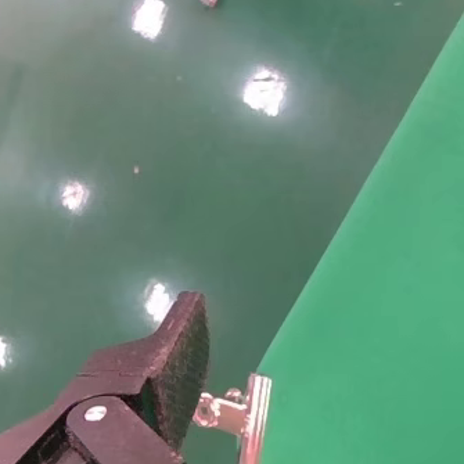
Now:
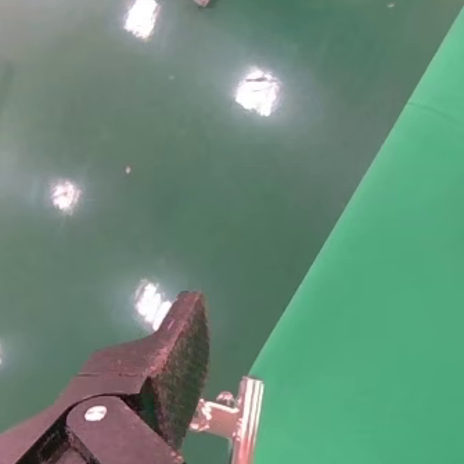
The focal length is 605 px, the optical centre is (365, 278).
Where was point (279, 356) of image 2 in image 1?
[286, 353]
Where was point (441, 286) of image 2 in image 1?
[446, 283]
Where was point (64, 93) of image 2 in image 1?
[73, 94]
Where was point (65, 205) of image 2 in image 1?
[75, 206]
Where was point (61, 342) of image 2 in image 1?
[71, 341]
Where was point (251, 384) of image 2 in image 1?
[259, 380]
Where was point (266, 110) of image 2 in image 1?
[273, 109]
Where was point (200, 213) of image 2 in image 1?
[207, 213]
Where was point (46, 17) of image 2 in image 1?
[55, 19]
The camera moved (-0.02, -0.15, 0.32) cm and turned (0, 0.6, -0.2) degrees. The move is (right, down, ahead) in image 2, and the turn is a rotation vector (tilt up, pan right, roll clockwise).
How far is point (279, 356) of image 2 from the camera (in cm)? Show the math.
In image 1: (286, 353)
Lens distortion: small
With the camera's turn undone = (286, 353) rotated by (0, -0.6, 0.2) degrees = (279, 353)
Disparity in y = 353 − 356 = -3 px, too small to triangulate
Depth by eye ≈ 45.0 cm
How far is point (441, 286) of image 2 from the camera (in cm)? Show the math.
In image 1: (446, 283)
Lens distortion: small
With the camera's turn undone = (446, 283) rotated by (0, -0.6, 0.2) degrees = (440, 283)
Disparity in y = 283 − 286 = -3 px, too small to triangulate
Depth by eye ≈ 37.1 cm
